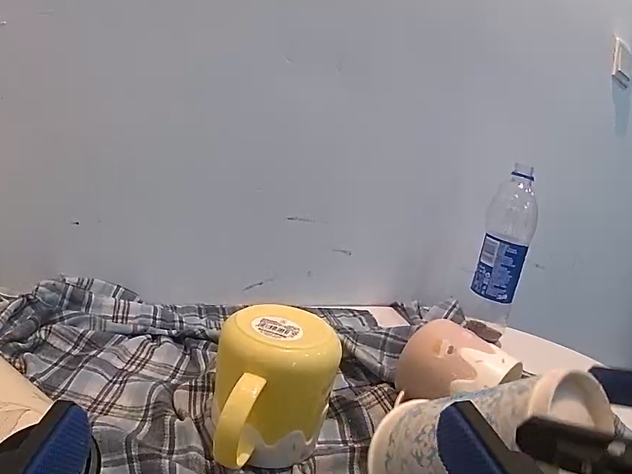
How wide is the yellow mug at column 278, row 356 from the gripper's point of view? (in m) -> 0.074 metres
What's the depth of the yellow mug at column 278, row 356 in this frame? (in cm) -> 26.8 centimetres, roughly.
